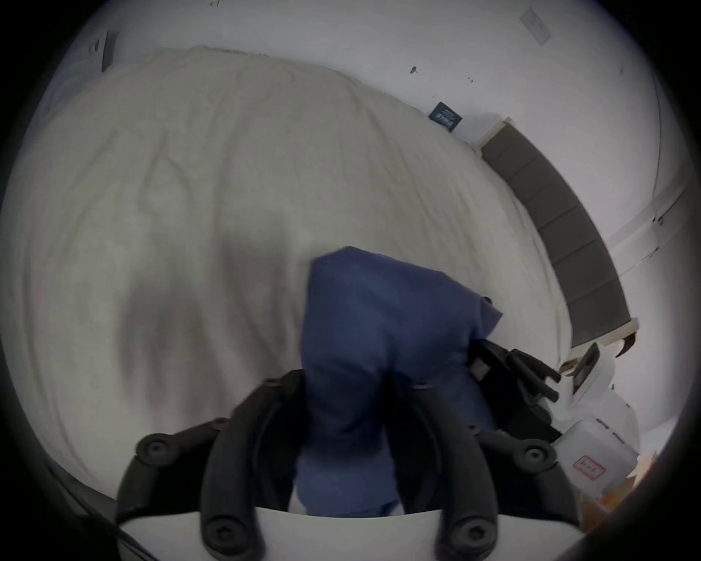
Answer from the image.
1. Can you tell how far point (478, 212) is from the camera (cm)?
The camera is 36.8 cm from point (478, 212).
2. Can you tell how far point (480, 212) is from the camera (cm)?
The camera is 37.4 cm from point (480, 212).
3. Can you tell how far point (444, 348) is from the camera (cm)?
The camera is 14.2 cm from point (444, 348).
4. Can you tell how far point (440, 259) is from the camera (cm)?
The camera is 22.5 cm from point (440, 259).
